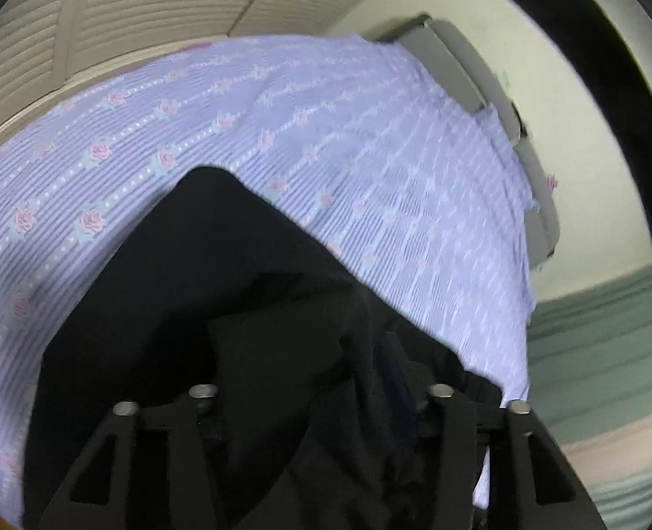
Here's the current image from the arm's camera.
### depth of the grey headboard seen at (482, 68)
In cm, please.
114.8 centimeters.

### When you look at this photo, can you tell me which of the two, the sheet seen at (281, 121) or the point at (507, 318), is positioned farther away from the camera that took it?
The point at (507, 318).

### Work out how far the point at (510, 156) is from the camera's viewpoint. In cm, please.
130.3 centimeters.

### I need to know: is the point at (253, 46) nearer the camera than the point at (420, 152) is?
Yes.

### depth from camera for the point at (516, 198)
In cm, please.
125.9 centimeters.

